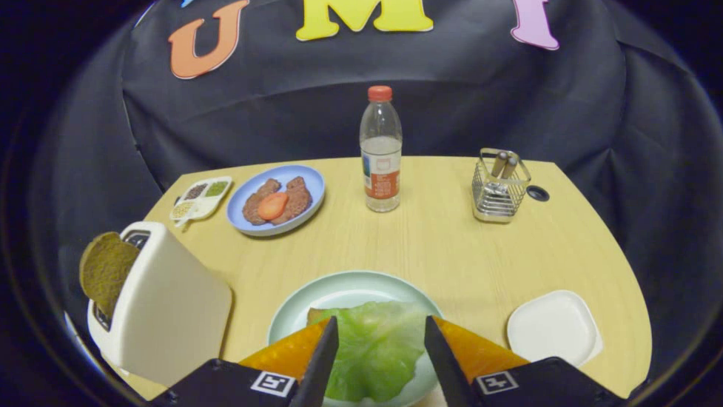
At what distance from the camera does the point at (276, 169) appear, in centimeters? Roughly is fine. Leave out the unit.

52

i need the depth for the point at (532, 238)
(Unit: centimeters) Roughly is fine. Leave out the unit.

32

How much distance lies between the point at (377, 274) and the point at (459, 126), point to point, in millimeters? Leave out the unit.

561

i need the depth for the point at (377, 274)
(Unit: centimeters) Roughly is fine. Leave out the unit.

28

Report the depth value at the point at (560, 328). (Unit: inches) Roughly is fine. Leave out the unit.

7

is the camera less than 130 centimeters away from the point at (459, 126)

Yes

